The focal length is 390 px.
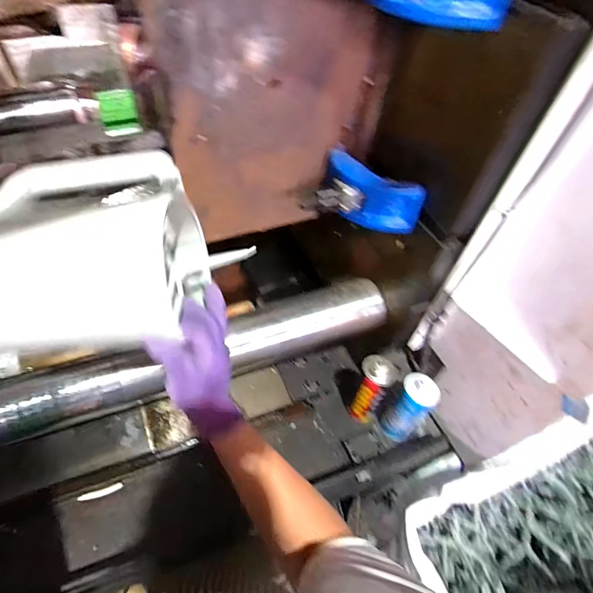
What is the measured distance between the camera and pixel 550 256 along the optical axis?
0.619 m

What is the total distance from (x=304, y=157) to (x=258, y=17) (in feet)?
0.705

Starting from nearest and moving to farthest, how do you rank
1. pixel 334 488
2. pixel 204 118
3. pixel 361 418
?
pixel 204 118 → pixel 334 488 → pixel 361 418

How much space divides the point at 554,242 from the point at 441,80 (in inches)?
11.10

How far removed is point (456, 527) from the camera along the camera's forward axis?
756mm

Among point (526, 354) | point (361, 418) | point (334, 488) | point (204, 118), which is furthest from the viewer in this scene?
point (361, 418)

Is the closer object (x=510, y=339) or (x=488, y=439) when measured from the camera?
(x=510, y=339)

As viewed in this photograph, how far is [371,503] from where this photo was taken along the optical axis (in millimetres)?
921

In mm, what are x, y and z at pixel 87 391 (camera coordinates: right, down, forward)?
(-363, 167, 619)

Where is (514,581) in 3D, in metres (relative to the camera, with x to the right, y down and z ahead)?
(0.405, 0.541, 0.731)

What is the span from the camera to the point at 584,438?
0.875 meters

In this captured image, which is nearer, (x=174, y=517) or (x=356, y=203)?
(x=356, y=203)

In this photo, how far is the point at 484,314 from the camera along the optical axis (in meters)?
0.745

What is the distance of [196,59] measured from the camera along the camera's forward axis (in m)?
0.522

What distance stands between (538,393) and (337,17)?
2.053ft

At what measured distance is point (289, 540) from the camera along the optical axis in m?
0.404

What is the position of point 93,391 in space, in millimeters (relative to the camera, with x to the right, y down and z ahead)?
(-356, 168, 625)

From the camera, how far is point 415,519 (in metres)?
0.736

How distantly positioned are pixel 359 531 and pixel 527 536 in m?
0.347

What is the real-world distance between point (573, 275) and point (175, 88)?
595mm

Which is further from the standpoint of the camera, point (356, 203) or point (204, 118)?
point (356, 203)

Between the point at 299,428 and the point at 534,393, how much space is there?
46.3 centimetres

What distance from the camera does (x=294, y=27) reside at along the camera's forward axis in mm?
548
